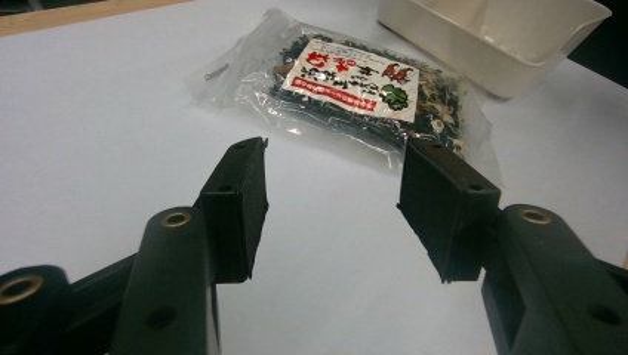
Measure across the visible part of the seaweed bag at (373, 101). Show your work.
Physical size ≈ 27.8 cm
Opposite edges: (227, 52), (489, 141)
Size in the image = √((489 - 227)² + (141 - 52)²) = 277 px
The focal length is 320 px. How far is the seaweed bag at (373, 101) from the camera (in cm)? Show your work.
Depth = focal length · physical size / size in the image = 320 · 27.8 / 277 = 32.1 cm
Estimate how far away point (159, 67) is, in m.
0.304
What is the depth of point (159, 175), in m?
0.229
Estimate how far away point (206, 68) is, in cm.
31.2
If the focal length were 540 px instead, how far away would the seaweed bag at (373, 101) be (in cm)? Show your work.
Depth = focal length · physical size / size in the image = 540 · 27.8 / 277 = 54.2 cm
